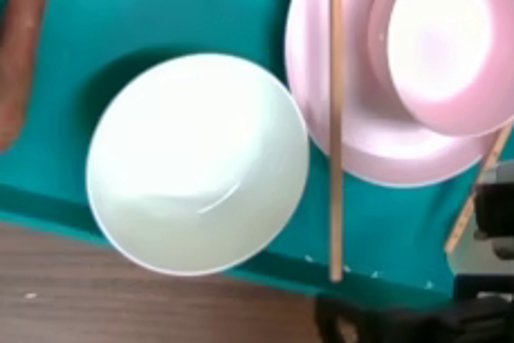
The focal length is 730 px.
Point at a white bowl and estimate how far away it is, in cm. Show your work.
Location: (198, 160)
Endpoints: (95, 216), (300, 114)
Size in pixels = √((300 − 95)² + (216 − 114)²) = 229 px
Actual size ≈ 11.9 cm
Distance from the camera = focal length × actual size / size in pixels = 730 × 11.9 / 229 = 37.9 cm
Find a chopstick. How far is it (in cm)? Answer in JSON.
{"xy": [501, 135], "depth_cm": 48.2}
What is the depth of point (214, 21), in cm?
41.7
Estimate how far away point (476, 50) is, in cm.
48.5
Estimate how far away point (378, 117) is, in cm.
46.6
